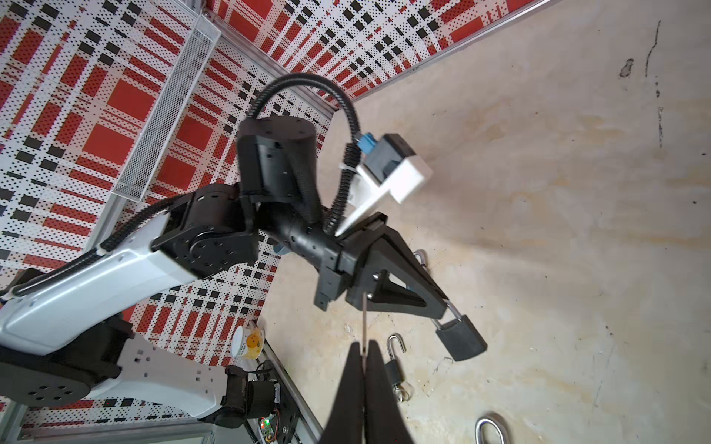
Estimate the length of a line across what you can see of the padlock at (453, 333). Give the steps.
Actual span ≈ 3.1 cm
Opposite edges: (442, 342), (470, 321)
Apparent span = √((470 - 442)² + (342 - 321)²) = 35 px
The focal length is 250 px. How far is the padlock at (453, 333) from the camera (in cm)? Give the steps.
Distance from the camera = focal length · actual span / apparent span = 250 · 3.1 / 35 = 22.1 cm
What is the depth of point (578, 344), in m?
0.230
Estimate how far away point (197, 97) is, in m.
0.695
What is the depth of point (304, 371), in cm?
51.5
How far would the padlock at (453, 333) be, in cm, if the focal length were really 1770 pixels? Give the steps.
Distance from the camera = focal length · actual span / apparent span = 1770 · 3.1 / 35 = 156.8 cm
